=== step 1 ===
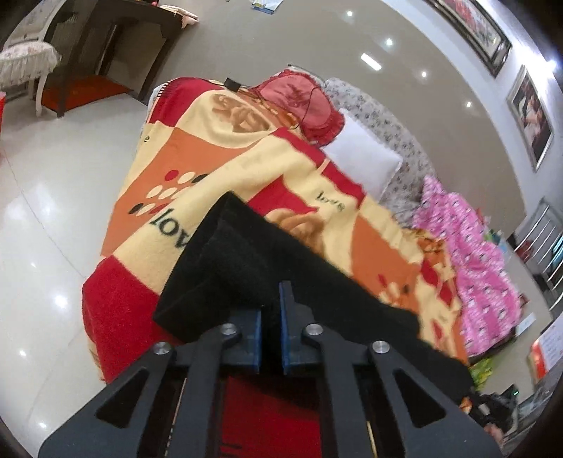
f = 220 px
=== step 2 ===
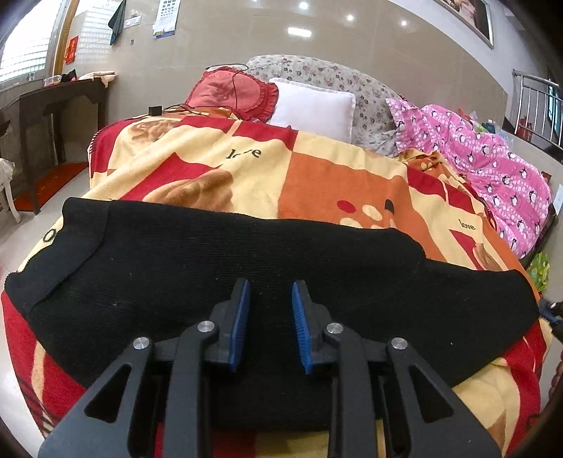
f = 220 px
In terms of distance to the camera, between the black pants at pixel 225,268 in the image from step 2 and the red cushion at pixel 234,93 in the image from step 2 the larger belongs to the red cushion.
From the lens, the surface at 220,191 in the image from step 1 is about 0.212 m away.
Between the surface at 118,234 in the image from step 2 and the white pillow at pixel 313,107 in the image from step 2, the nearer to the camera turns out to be the surface at 118,234 in the image from step 2.
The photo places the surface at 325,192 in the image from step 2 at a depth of 0.286 m.
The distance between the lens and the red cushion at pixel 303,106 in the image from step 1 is 0.827 m.
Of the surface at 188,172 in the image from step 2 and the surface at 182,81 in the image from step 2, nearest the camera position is the surface at 188,172 in the image from step 2.
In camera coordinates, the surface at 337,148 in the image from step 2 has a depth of 0.371 m.
